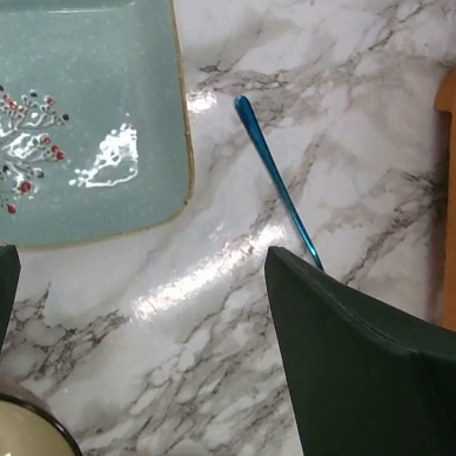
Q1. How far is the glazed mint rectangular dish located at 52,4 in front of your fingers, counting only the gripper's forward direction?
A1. Roughly 18.2 centimetres ahead of the tips.

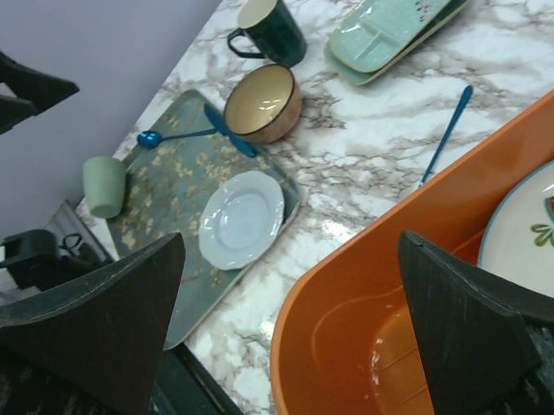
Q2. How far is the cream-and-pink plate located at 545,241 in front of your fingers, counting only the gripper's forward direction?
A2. Roughly 7.1 centimetres ahead of the tips.

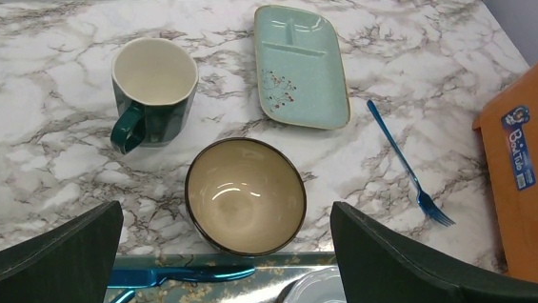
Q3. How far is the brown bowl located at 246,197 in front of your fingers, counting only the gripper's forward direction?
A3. Roughly 17.0 centimetres ahead of the tips.

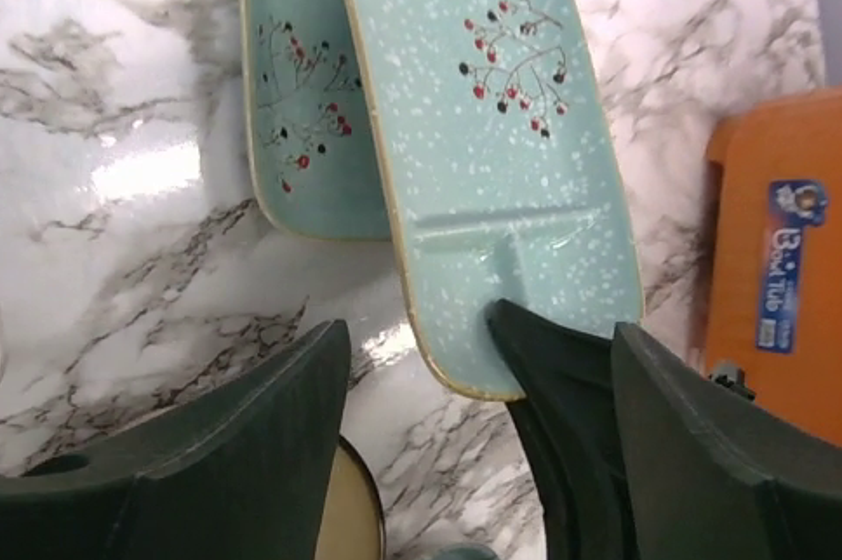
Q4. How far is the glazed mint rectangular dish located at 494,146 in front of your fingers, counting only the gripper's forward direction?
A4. Roughly 15.2 centimetres ahead of the tips.

